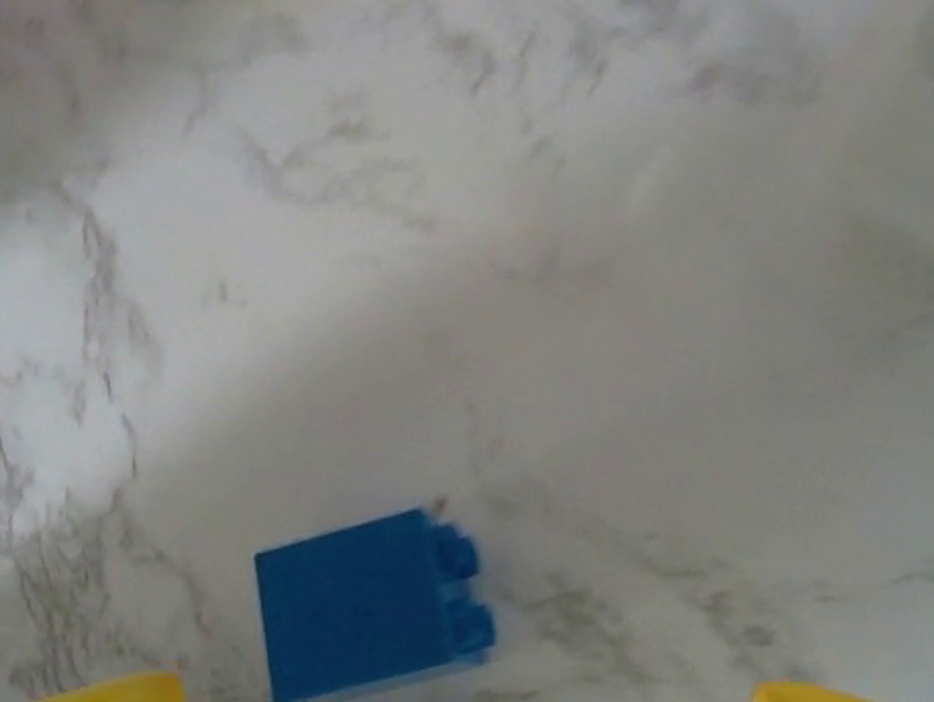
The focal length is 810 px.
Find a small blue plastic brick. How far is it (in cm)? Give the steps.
Location: (366, 609)
Endpoints: (263, 629), (471, 580)
Span in pixels = √((471 − 263)² + (629 − 580)²) = 214 px
True span ≈ 4.5 cm
Depth = focal length × true span / span in pixels = 810 × 4.5 / 214 = 17.0 cm
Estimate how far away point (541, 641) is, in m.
0.182
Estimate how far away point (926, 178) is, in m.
0.158
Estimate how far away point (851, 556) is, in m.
0.173
